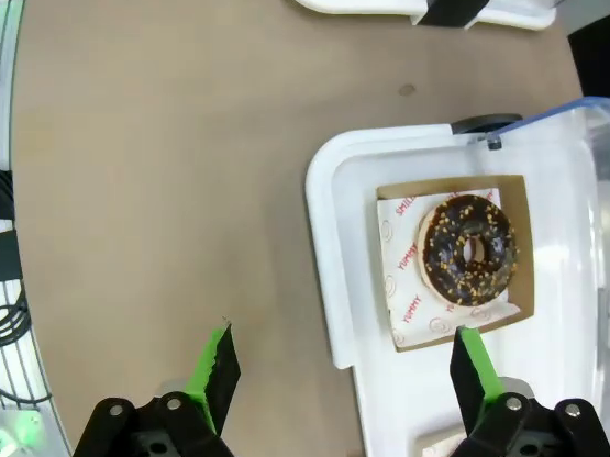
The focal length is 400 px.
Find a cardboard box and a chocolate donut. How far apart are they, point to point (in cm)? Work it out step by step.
Cardboard box: at (512, 186), depth ≈ 32.7 cm
Chocolate donut: at (468, 283), depth ≈ 30.4 cm
Offset across the image ≈ 9.6 cm
Depth offset = 32.7 - 30.4 = 2.3 cm
Total distance = sqrt(offset across the image^2 + depth offset^2) = sqrt(9.6^2 + 2.3^2) = 9.9 cm
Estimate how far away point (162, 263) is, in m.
0.291
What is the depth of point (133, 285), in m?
0.285
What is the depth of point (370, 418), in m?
0.312
